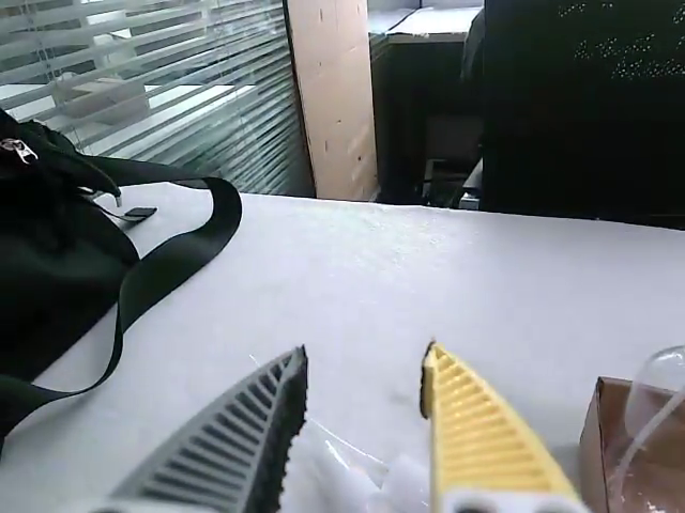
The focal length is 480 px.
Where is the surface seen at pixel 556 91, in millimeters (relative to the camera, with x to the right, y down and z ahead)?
(234, -183, 531)

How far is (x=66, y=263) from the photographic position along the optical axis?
0.375 m

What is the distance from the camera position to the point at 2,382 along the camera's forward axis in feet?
0.872

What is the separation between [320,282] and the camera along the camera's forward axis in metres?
0.404

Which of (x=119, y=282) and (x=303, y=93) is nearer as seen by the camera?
(x=119, y=282)

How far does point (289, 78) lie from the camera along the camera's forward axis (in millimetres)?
984

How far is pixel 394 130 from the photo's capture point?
5.476ft

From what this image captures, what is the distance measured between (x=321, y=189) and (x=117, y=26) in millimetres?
597

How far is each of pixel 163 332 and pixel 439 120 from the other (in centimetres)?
159.5

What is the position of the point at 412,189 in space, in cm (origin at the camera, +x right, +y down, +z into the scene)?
(27.6, -27.1, 189.5)

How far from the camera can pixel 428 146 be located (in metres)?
1.856

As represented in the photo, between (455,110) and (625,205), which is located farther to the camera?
(455,110)

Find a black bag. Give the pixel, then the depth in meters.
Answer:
(55, 245), 0.376 meters

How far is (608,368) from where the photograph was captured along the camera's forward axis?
30.1 cm

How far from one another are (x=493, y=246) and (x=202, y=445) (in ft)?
1.219

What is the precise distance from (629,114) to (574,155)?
7.0 cm

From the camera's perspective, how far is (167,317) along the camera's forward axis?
384 mm

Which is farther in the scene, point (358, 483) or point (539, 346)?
point (539, 346)
